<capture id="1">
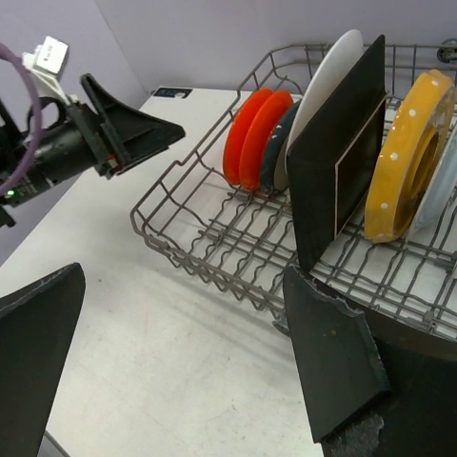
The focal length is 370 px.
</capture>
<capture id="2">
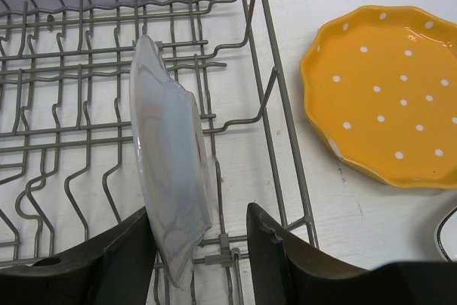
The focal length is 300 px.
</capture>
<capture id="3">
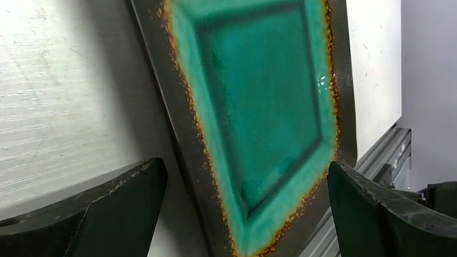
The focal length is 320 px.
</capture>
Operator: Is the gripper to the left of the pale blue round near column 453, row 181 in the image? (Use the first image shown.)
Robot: Yes.
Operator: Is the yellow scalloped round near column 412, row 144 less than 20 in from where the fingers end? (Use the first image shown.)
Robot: Yes.
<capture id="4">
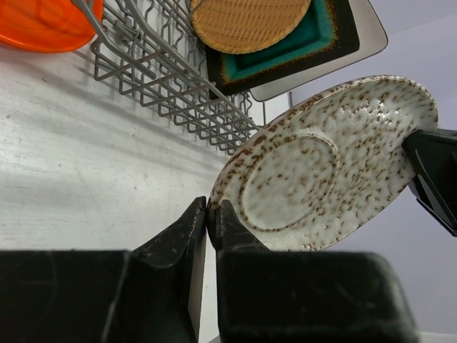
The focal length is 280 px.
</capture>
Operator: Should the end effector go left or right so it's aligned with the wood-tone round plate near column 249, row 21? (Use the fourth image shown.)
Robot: Right, judging by the image.
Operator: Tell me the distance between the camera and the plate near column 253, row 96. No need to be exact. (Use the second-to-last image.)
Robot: It's roughly 8 in from the lens.
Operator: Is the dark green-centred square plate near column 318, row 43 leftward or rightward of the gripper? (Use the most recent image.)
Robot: Right, that's it.
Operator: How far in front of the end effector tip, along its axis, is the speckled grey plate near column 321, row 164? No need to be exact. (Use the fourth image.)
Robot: 1 in forward.
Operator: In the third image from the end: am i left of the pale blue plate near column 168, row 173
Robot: No.
